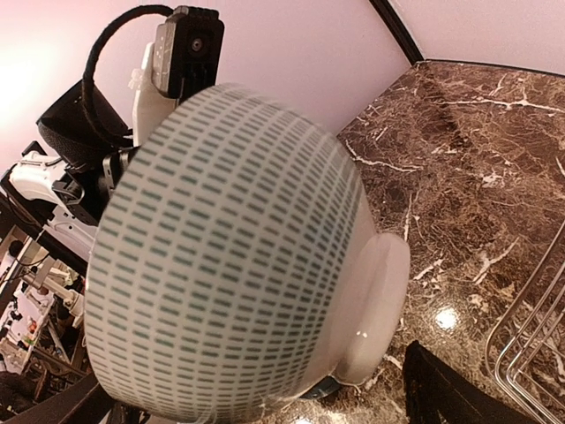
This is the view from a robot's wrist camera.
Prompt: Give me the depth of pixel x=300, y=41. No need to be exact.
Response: 61 centimetres.

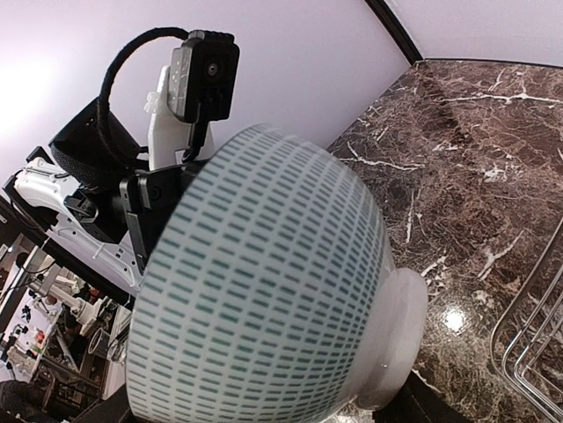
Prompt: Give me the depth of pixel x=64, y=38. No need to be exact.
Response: 47 centimetres.

